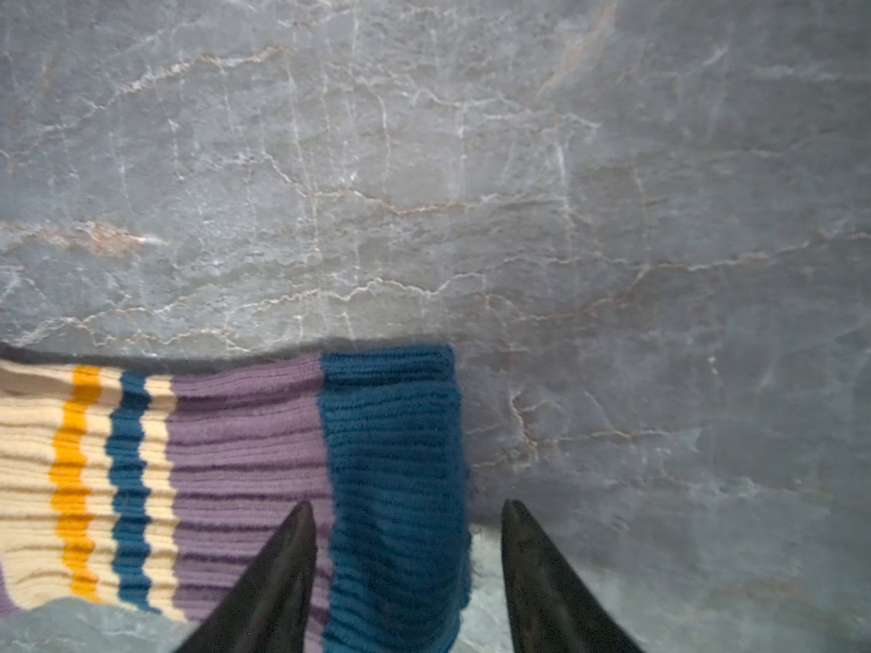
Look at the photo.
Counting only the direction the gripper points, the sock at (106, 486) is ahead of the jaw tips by 2.8 centimeters.
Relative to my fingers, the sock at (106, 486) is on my left.
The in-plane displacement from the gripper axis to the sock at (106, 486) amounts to 10.7 centimeters to the left and 2.1 centimeters down.
